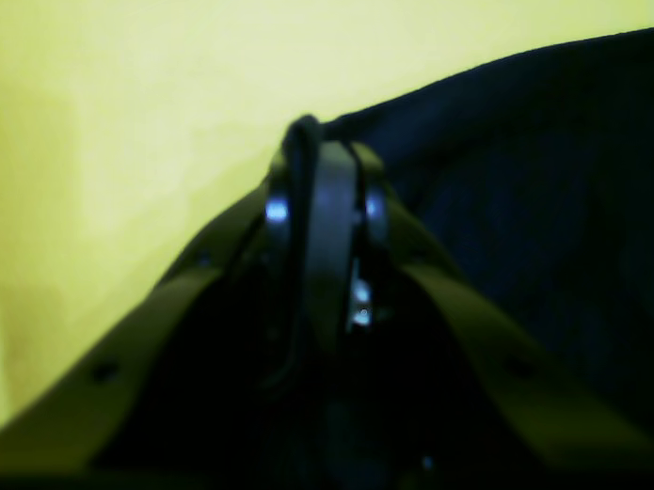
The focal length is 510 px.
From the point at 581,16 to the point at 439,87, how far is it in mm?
73

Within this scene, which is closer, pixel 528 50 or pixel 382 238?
pixel 382 238

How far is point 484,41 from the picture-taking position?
15.7 centimetres

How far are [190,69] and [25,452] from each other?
0.094 metres

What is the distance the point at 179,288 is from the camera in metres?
0.082

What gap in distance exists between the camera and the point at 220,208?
4.76 inches

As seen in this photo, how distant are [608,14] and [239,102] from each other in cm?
14.4

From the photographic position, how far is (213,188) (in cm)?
12.1

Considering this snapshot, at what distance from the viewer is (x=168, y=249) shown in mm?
115

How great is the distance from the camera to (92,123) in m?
0.111

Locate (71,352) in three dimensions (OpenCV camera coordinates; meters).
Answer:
(-0.053, 0.022, 0.105)

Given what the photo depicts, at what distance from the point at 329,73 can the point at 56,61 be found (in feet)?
0.218

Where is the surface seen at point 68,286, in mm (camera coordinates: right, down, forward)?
(-54, 9, 106)

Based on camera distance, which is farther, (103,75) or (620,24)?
(620,24)

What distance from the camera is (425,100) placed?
0.143m

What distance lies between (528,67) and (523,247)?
5.9 cm

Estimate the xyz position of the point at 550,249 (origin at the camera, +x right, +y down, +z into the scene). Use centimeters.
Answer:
(6.6, 0.1, 15.3)

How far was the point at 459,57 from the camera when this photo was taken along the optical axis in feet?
0.501

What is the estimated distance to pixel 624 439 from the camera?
5.8 cm

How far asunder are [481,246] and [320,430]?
6.9 centimetres

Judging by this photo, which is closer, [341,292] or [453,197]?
[341,292]
